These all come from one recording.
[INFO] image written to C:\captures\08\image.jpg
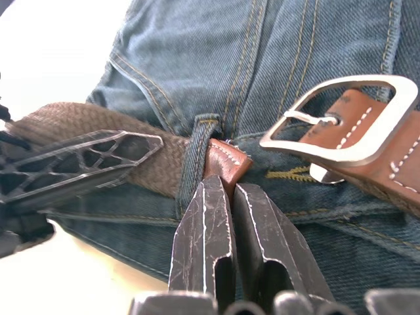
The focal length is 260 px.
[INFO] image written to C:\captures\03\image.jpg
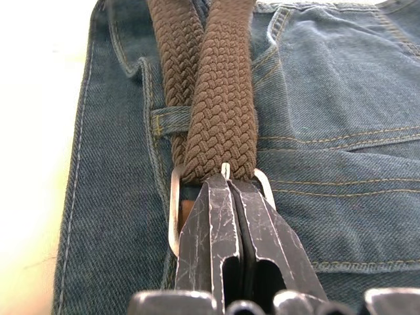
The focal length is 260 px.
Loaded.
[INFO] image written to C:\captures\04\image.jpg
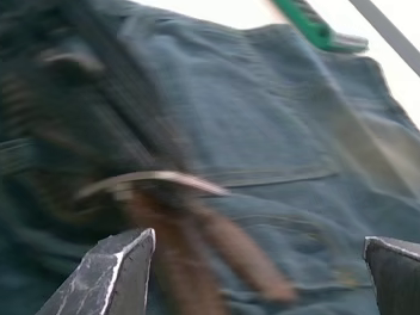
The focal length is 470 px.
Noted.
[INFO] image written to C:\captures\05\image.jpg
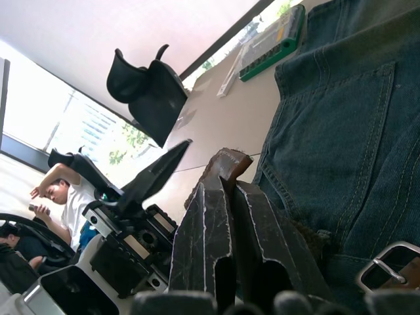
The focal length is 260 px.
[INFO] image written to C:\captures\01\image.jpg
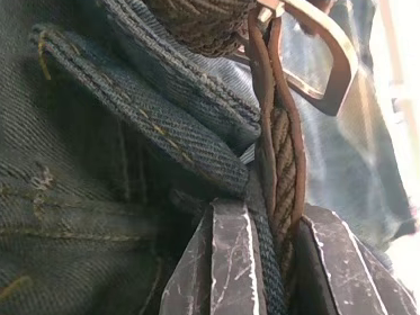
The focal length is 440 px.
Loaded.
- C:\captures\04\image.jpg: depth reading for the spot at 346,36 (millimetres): 520
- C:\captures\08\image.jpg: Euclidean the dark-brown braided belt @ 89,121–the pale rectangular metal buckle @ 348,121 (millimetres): 126
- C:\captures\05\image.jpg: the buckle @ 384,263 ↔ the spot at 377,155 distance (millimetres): 95
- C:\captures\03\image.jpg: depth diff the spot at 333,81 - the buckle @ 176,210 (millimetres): 73
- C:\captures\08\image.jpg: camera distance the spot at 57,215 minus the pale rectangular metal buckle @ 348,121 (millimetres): 76
